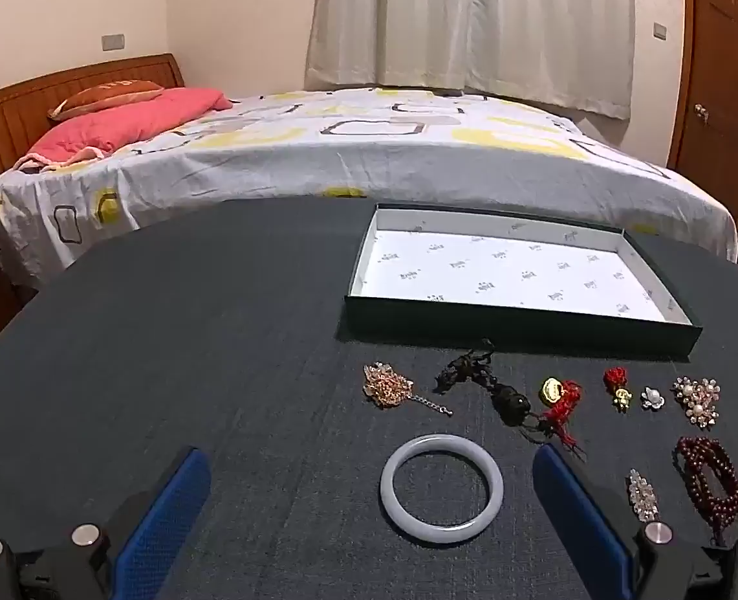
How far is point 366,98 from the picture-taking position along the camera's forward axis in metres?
1.450

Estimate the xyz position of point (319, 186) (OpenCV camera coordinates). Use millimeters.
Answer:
(-88, -204, 684)

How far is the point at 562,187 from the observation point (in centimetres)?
61.7

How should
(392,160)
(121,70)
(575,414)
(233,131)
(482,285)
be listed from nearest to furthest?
(575,414), (482,285), (392,160), (233,131), (121,70)

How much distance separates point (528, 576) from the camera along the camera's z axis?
15.2 centimetres

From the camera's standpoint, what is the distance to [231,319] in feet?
1.119

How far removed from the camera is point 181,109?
1.265 meters

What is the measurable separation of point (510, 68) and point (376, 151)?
4.776 feet

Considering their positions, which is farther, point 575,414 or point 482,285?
point 482,285

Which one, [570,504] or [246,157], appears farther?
[246,157]

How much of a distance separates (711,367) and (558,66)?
1866mm

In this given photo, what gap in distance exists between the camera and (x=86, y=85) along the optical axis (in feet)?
4.007

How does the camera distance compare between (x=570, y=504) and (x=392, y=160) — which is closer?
(x=570, y=504)

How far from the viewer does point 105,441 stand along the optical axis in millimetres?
221

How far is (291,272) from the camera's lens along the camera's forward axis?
41.1 cm

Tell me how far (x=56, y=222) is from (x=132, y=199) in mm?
294

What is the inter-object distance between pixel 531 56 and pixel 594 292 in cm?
176.0

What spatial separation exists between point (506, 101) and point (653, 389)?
1.861 meters

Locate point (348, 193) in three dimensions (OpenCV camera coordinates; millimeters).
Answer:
(-36, -188, 679)

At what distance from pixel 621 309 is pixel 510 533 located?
0.273 m

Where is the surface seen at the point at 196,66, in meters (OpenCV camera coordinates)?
(-0.975, -1.368, 1.836)

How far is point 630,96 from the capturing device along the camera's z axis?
5.082 ft

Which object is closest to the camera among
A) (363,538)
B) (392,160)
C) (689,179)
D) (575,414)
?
(363,538)
